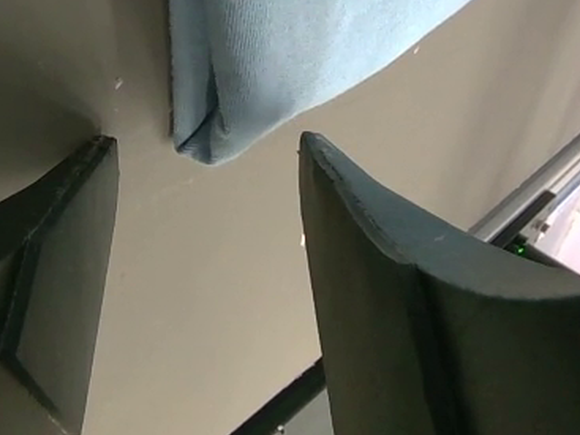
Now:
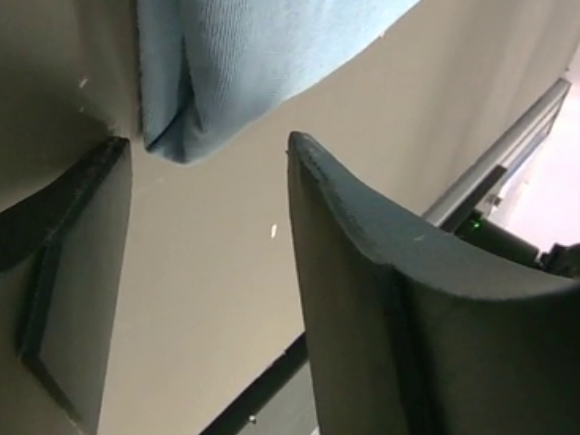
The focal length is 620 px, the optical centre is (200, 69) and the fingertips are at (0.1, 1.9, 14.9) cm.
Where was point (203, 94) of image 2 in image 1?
[226, 98]
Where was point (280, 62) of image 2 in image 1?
[300, 71]
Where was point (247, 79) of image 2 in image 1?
[267, 86]
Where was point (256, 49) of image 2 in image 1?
[275, 58]
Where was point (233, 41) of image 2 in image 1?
[252, 50]
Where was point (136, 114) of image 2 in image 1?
[167, 116]
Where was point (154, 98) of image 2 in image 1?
[184, 102]
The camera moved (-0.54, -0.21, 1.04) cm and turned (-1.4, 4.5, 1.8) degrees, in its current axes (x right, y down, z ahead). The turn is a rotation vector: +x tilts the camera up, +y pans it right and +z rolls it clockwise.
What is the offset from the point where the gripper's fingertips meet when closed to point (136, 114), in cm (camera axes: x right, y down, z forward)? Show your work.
In image 1: (167, 116)
Lens distortion: small
Corrected for the turn = (167, 116) rotated by (1.4, -4.5, -1.8) degrees = (119, 103)
Shift in x = 119 − 136 = -17 px
Pixels from centre = 119 − 200 = -81 px
Depth = (focal length × move right − pixels from centre × move ahead) ÷ shift = (620 × (-0.54) − (-81) × 1.04) ÷ (-17) = (-334.8 − (-84.24)) ÷ (-17) = -250.56 ÷ (-17) = 14.7 cm
Right of the camera = (x − centre x) × depth ÷ focal length = (136 − 200) × 14.7 ÷ 620 = -1.5 cm
Down from the camera = (y − centre y) × depth ÷ focal length = (114 − 69) × 14.7 ÷ 620 = 1.1 cm
Offset = (right, down, depth) − fingertips = (-1.5, 1.1, 14.7) − (0.1, 1.9, 14.9) = (-1.6, -0.8, -0.2) cm
Is that point where the fingertips would close? maybe
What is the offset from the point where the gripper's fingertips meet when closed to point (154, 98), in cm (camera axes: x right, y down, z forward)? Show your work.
In image 1: (184, 102)
Lens distortion: small
Corrected for the turn = (184, 102) rotated by (1.4, -4.5, -1.8) degrees = (136, 88)
Shift in x = 136 − 154 = -18 px
Pixels from centre = 136 − 200 = -64 px
Depth = (focal length × move right − pixels from centre × move ahead) ÷ shift = (620 × (-0.54) − (-64) × 1.04) ÷ (-18) = (-334.8 − (-66.56)) ÷ (-18) = -268.24 ÷ (-18) = 14.9 cm
Right of the camera = (x − centre x) × depth ÷ focal length = (154 − 200) × 14.9 ÷ 620 = -1.1 cm
Down from the camera = (y − centre y) × depth ÷ focal length = (98 − 69) × 14.9 ÷ 620 = 0.7 cm
Offset = (right, down, depth) − fingertips = (-1.1, 0.7, 14.9) − (0.1, 1.9, 14.9) = (-1.2, -1.2, 0.0) cm
Is that point where the fingertips would close? maybe
